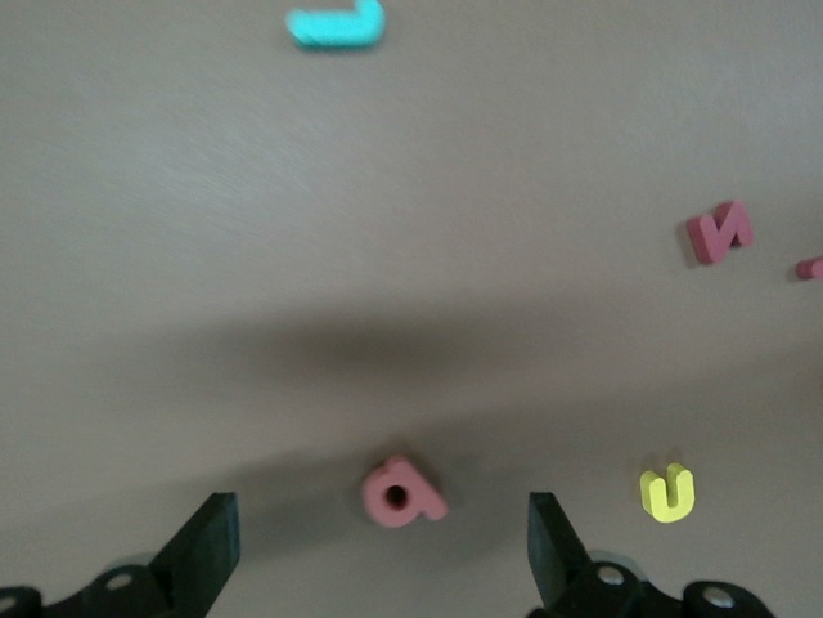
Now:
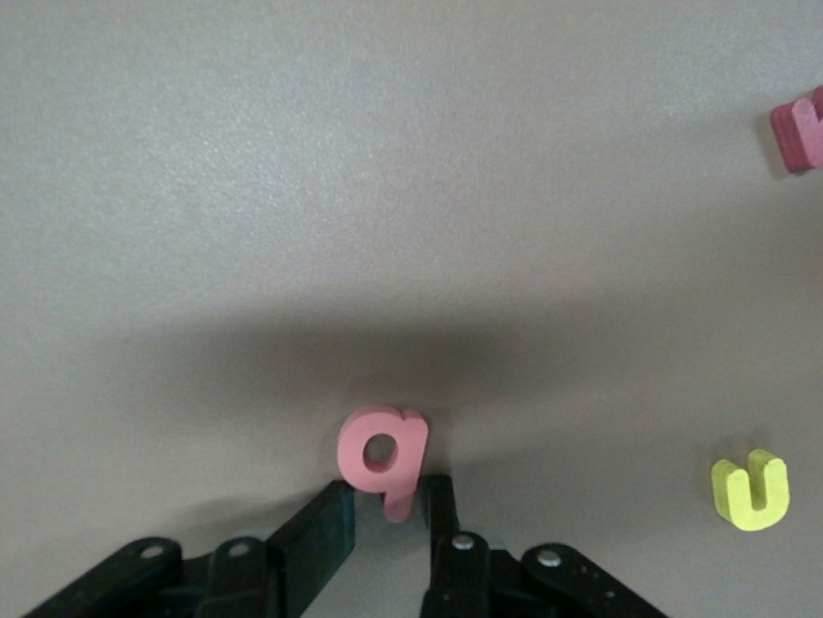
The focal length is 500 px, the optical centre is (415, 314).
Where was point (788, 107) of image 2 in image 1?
[698, 220]
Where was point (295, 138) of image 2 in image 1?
[347, 240]
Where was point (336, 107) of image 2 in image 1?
[377, 218]
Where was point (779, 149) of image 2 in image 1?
[692, 248]
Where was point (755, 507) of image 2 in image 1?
[670, 505]
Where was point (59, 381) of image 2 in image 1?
[172, 414]
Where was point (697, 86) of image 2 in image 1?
[635, 203]
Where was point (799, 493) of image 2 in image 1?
[702, 495]
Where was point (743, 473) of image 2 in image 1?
[662, 480]
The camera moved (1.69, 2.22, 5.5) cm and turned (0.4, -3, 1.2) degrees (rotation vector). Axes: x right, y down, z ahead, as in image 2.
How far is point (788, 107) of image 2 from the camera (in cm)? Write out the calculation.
Same point in image 1: (698, 220)
Lens distortion: small
Corrected for the turn = (698, 220) rotated by (-0.4, 3, -1.2) degrees = (731, 214)
Shift in y = 214 - 107 = 107 px
Pixels from centre = 214 - 314 = -100 px
Depth = (focal length * move down - pixels from centre * move ahead) / shift = (500 * 2.22 - (-100) * 5.5) / 107 = (1110 - (-550)) / 107 = 1660 / 107 = 15.5 cm
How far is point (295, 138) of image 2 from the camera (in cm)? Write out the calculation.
Same point in image 1: (347, 240)
Lens distortion: small
Corrected for the turn = (347, 240) rotated by (-0.4, 3, -1.2) degrees = (372, 245)
Shift in y = 245 - 138 = 107 px
Pixels from centre = 245 - 314 = -69 px
Depth = (focal length * move down - pixels from centre * move ahead) / shift = (500 * 2.22 - (-69) * 5.5) / 107 = (1110 - (-379.5)) / 107 = 1489.5 / 107 = 13.9 cm
